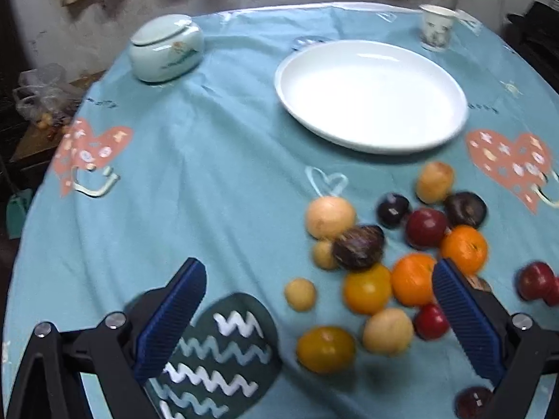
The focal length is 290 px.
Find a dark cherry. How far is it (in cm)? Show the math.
Location: (393, 207)
Edges: (381, 224), (403, 196)
Span in pixels = √((403 − 381)² + (224 − 196)²) = 36 px
Actual span ≈ 3.4 cm
Depth = focal length × actual span / span in pixels = 290 × 3.4 / 36 = 27.4 cm
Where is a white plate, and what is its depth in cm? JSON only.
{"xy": [367, 95], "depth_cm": 39.2}
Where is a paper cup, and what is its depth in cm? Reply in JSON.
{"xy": [438, 19], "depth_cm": 45.0}
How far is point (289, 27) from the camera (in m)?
0.534
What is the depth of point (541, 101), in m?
0.403
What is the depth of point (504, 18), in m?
1.059
